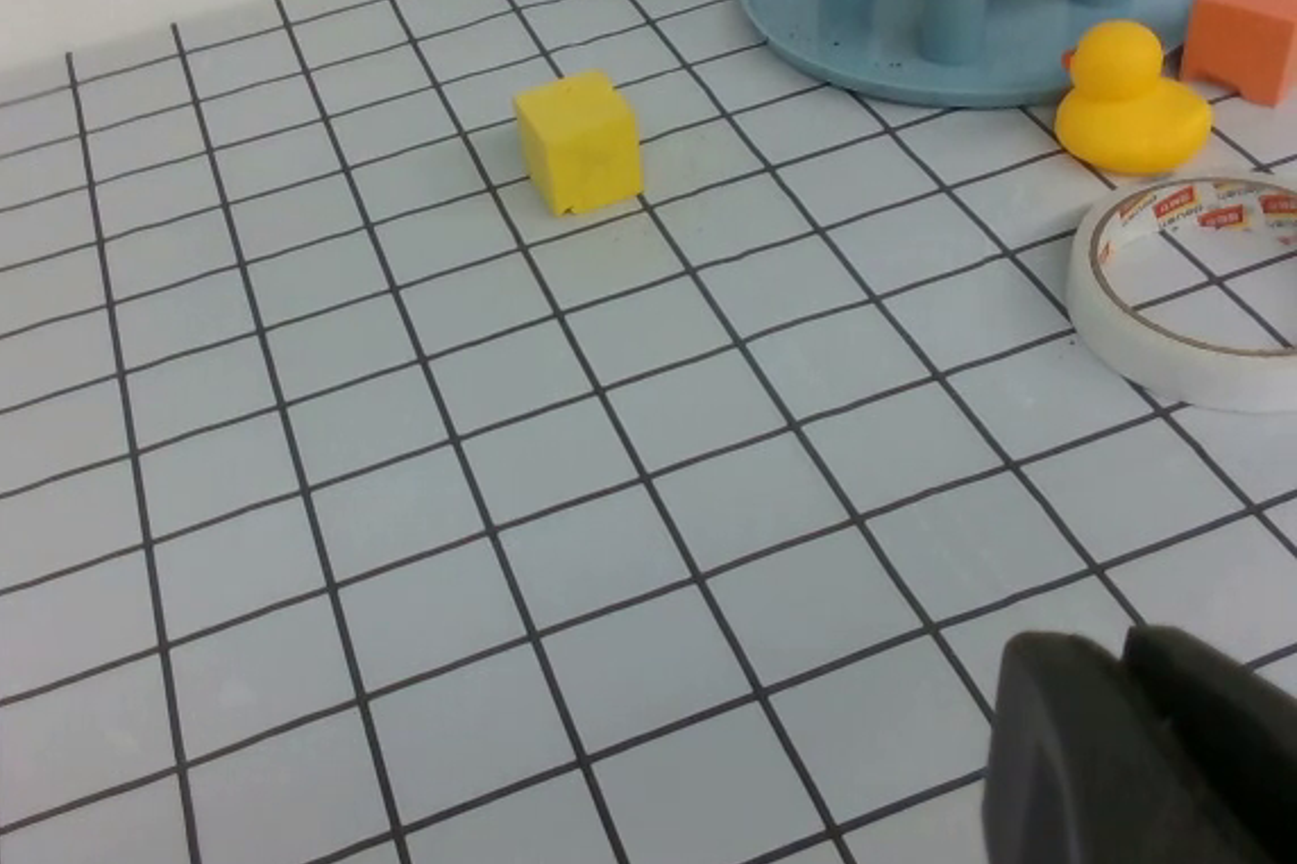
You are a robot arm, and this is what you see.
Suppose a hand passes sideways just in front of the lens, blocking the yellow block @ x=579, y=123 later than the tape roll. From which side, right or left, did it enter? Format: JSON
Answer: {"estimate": "right"}
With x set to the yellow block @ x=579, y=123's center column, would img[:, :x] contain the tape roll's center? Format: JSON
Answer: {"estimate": "no"}
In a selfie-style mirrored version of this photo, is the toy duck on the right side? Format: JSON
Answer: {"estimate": "no"}
